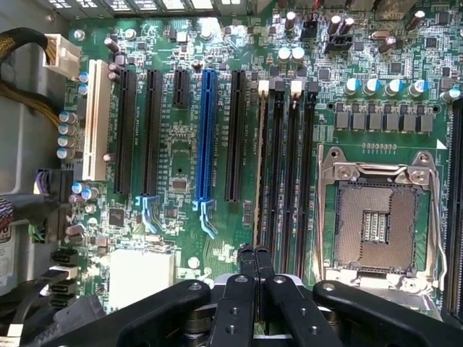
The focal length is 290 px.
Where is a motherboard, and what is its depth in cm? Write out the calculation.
Position in the image: (285, 129)
Edges: (58, 152), (450, 158)
Size in the image = √((450 − 58)² + (158 − 152)²) = 392 px
True size ≈ 27.1 cm
Distance from the camera = focal length × true size ÷ size in the image = 290 × 27.1 ÷ 392 = 20.0 cm
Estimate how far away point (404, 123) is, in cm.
17.9
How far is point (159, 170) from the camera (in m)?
0.209
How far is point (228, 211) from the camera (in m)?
0.201
